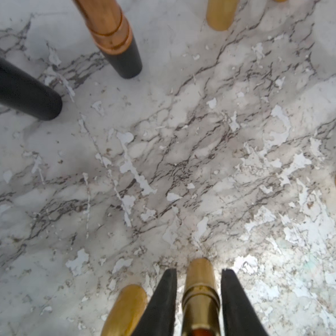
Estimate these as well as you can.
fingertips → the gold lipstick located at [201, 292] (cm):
0.8
